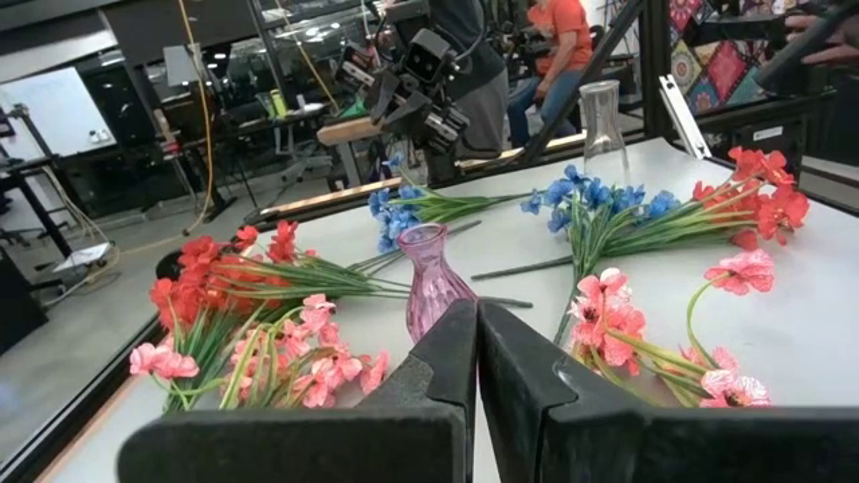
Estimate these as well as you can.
Query: In the camera's frame, what displacement brings the purple vase @ x=439, y=287 to where the pink blossom @ x=744, y=270 is? Give left/right, up/down and forward/back. Give it in mm.
Result: 193 right, 15 up, 48 back
Query: Is the pink blossom too wide for fingers limited to a 10 millimetres opening?
Result: Yes.
